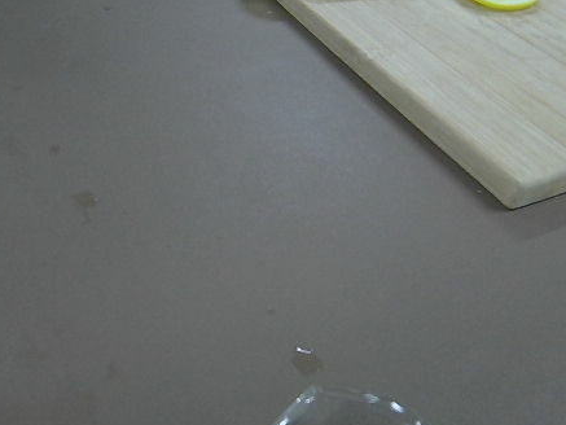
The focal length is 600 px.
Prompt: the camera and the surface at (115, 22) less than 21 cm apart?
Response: No

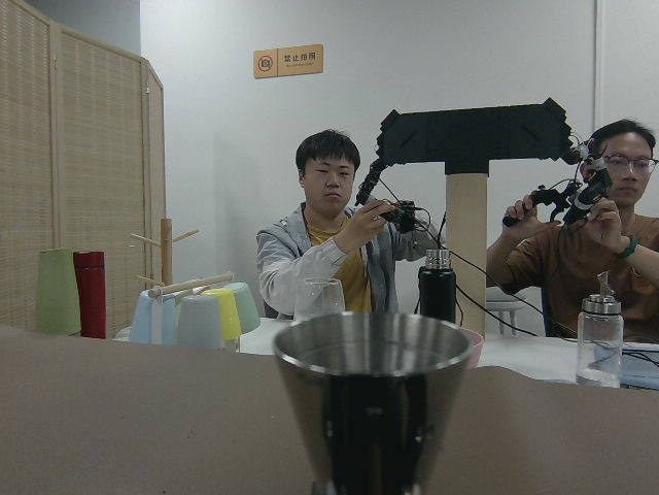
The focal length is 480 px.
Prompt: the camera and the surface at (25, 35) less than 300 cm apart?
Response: Yes

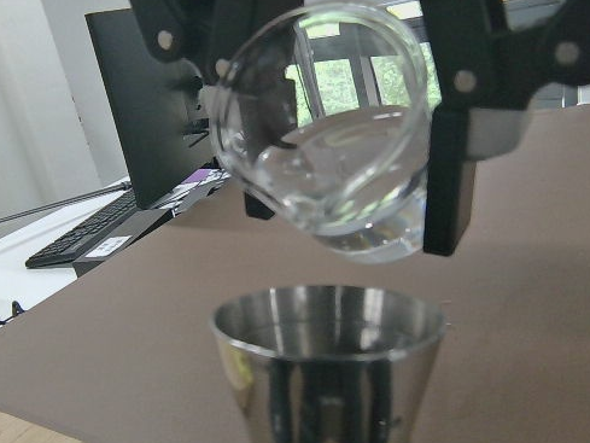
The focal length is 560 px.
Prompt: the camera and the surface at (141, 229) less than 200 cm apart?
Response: Yes

